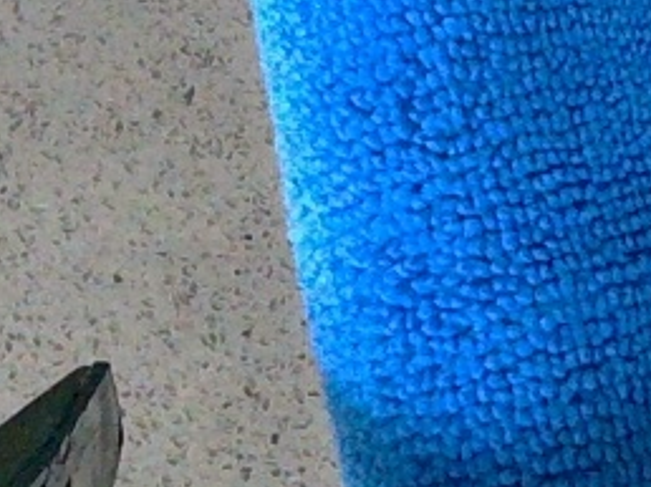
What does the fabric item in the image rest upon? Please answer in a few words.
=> A speckled beige surface
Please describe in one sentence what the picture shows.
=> The picture shows a bright blue, textured cloth lying on a speckled beige surface, with the dark tip of what appears to be a gripper finger at the lower left.
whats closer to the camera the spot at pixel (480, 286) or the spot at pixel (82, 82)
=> spot at pixel (480, 286)
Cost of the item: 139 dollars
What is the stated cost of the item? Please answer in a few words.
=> 139 dollars
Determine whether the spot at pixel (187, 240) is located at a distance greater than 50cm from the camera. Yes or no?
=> no
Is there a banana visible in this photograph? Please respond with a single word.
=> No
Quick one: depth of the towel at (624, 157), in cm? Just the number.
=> 9.6
